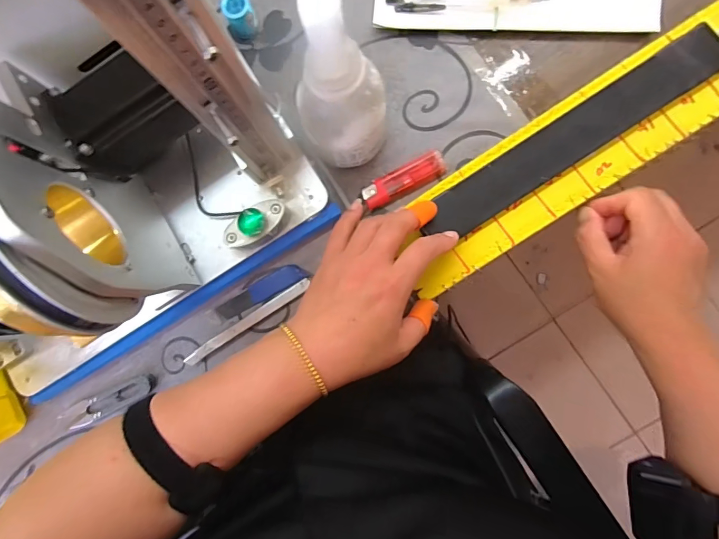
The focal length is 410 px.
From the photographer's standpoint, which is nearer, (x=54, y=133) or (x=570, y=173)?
(x=54, y=133)

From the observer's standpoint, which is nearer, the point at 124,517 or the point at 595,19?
the point at 124,517

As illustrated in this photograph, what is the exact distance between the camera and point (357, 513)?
0.234 meters

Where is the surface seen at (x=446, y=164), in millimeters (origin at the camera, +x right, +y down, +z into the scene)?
(76, -95, 377)

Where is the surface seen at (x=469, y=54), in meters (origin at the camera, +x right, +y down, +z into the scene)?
(0.100, -0.197, 0.387)

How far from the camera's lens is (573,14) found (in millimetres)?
372

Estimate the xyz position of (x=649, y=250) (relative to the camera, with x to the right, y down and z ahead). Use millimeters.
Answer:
(214, -14, 325)

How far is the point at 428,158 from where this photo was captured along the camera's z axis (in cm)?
37.6

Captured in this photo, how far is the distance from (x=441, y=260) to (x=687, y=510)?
24.7cm

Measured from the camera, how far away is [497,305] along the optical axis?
101.6 centimetres

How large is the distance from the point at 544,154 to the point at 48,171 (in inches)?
14.47

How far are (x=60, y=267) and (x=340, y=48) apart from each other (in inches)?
7.88

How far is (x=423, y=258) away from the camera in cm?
31.4

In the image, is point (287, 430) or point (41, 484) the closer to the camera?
point (41, 484)

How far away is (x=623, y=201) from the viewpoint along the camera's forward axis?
347 mm

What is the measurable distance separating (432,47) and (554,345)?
78.6 centimetres

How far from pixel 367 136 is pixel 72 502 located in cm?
31.6

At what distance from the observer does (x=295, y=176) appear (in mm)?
367

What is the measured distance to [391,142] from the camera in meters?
0.387

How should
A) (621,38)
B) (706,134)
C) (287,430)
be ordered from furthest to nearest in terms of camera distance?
1. (706,134)
2. (621,38)
3. (287,430)

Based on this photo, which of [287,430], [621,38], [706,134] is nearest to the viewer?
[287,430]

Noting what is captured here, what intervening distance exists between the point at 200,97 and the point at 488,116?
25.9cm

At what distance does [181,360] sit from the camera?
1.267 ft
